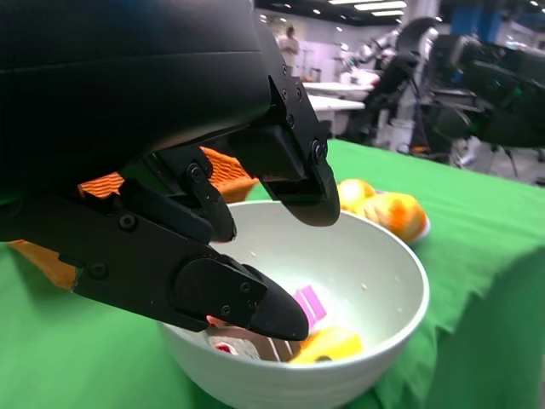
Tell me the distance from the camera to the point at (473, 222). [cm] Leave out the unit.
53.1
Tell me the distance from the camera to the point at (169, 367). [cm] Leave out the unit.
26.1
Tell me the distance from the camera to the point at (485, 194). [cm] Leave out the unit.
65.0
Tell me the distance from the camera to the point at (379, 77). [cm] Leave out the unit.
197.7
